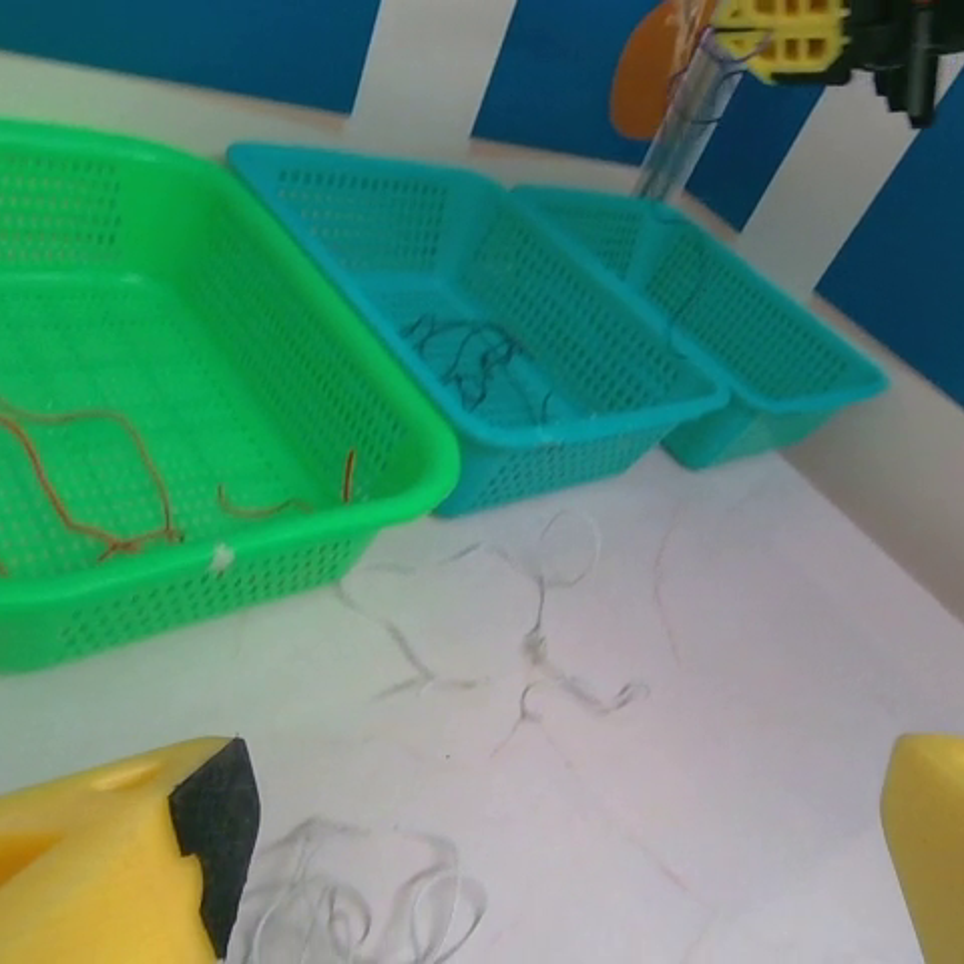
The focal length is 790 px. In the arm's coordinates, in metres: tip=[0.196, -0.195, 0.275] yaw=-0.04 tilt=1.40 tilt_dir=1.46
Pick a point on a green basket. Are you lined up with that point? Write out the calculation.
Green basket: at (394, 462)
Going straight down, the gripper lands: below the picture
Offset right in the picture ≈ -0.021 m
Offset up in the picture ≈ 0.303 m
Picture right, in the arm's axes = (cos(yaw), sin(yaw)) = (cos(-0.04), sin(-0.04)) = (0.999, -0.040)
Picture up, in the arm's axes = (-sin(yaw), cos(yaw)) = (0.040, 0.999)
Move = offset right × picture right + offset up × picture up = -0.021 × (0.999, -0.040) + 0.303 × (0.040, 0.999) = (-0.009, 0.304) m
Goal = tip + move = (0.196, -0.195) + (-0.009, 0.304) = (0.187, 0.109) m
Length of the move = √((-0.009)² + 0.304²) = 0.304 m
Lined up (within 0.02 m)? 0.304 ≥ 0.02, so no
